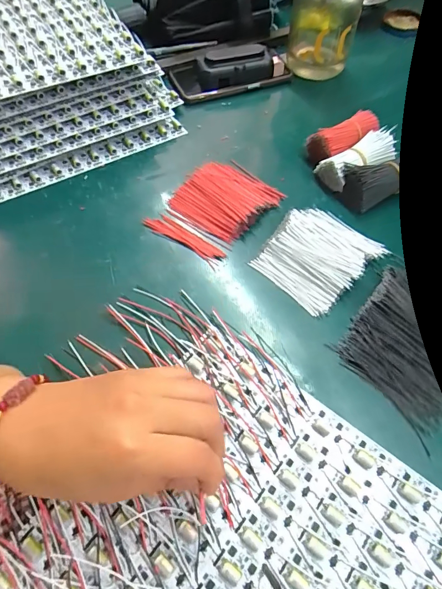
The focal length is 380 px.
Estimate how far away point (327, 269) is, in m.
0.357
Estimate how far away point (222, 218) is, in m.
0.395
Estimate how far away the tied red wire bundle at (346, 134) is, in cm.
45.1
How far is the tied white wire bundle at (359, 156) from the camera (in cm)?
43.1
